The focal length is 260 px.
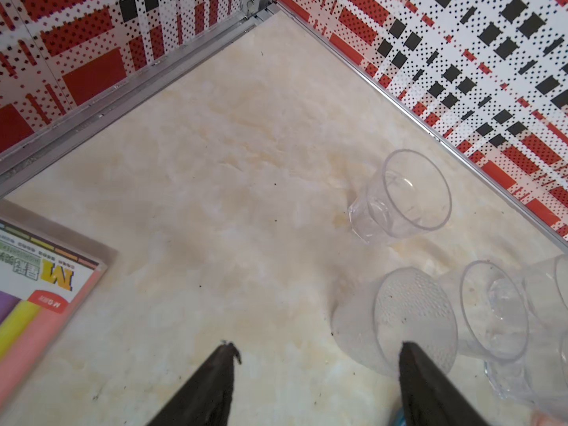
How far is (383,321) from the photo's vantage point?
0.606ft

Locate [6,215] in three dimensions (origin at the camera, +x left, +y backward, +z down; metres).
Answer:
(0.215, -0.238, 0.001)

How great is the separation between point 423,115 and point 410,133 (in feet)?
0.294

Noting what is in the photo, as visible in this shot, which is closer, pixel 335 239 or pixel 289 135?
pixel 335 239

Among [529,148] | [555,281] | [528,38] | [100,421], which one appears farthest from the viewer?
[529,148]

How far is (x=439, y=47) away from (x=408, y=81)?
70 mm

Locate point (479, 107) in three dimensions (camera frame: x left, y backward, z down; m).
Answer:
(-0.330, -0.406, -0.167)

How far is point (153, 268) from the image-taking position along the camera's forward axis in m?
0.251

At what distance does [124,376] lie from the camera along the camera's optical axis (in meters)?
0.220

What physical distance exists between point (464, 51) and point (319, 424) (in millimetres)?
486

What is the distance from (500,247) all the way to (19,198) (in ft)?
1.882

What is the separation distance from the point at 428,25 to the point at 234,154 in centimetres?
34.1

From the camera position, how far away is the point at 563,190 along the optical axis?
0.419m

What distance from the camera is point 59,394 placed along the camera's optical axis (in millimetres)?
208

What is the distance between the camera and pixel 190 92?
0.326 m

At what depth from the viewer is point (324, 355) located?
0.260m

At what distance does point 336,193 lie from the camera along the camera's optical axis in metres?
0.332

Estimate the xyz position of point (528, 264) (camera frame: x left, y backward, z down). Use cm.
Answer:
(-39.7, -38.6, 7.8)

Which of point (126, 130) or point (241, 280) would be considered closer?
point (241, 280)

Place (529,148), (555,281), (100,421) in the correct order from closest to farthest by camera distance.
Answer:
(100,421)
(555,281)
(529,148)

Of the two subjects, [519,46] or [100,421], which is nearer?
[100,421]

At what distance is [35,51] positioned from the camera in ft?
0.860

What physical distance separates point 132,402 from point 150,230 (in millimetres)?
126
